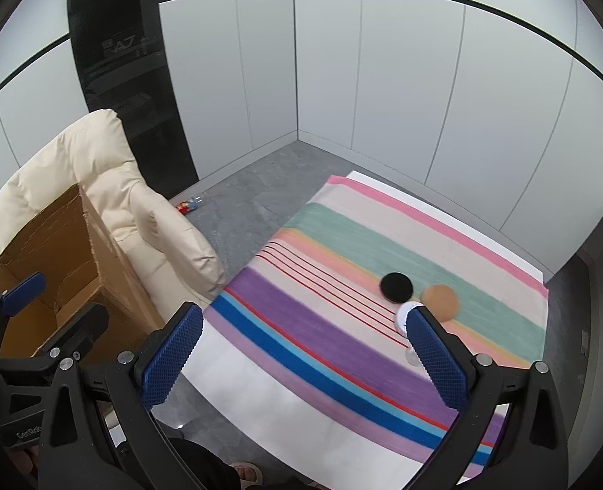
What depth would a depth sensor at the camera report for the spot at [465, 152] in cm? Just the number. 85.2
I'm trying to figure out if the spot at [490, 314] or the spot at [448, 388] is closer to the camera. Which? spot at [448, 388]
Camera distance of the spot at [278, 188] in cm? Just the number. 124.7
